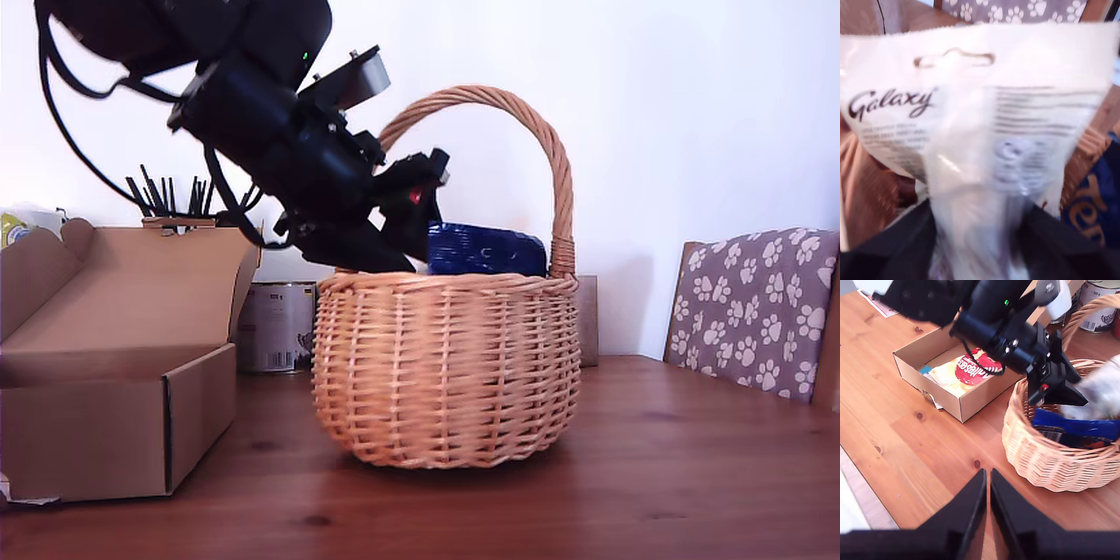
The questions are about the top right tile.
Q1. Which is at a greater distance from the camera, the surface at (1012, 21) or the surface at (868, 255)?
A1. surface at (1012, 21)

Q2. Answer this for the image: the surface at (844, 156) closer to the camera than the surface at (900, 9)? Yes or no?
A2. yes

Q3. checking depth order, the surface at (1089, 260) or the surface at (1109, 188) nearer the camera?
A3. surface at (1089, 260)

